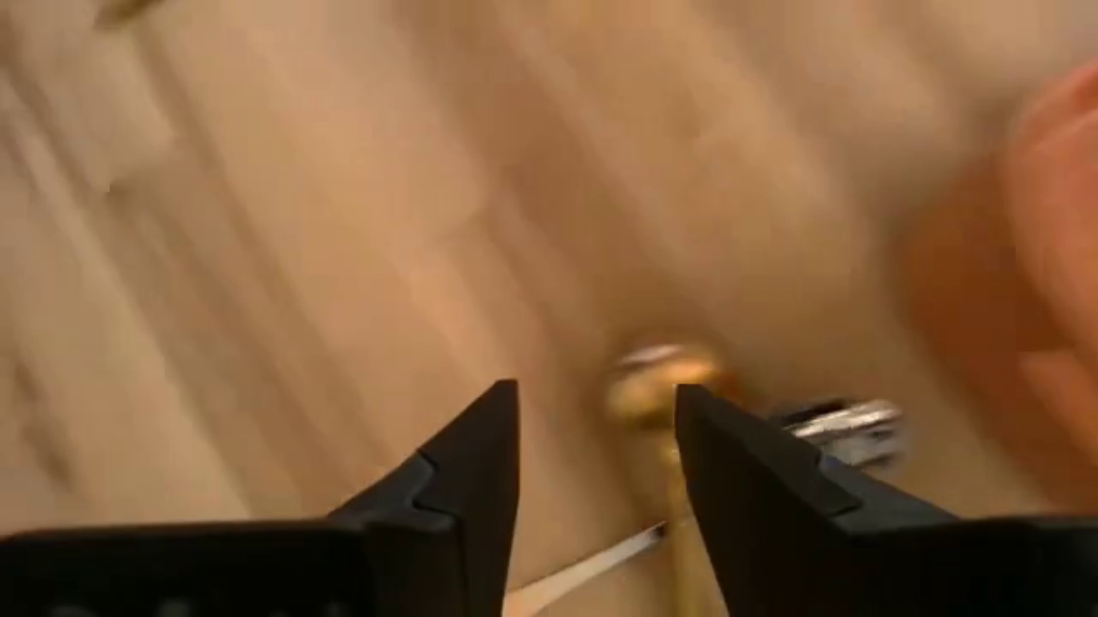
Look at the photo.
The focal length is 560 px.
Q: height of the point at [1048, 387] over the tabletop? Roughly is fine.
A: approx. 1 in
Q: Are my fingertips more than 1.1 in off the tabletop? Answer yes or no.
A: yes
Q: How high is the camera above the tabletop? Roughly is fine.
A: approx. 7 in
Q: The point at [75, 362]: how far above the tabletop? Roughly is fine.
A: approx. 0 in
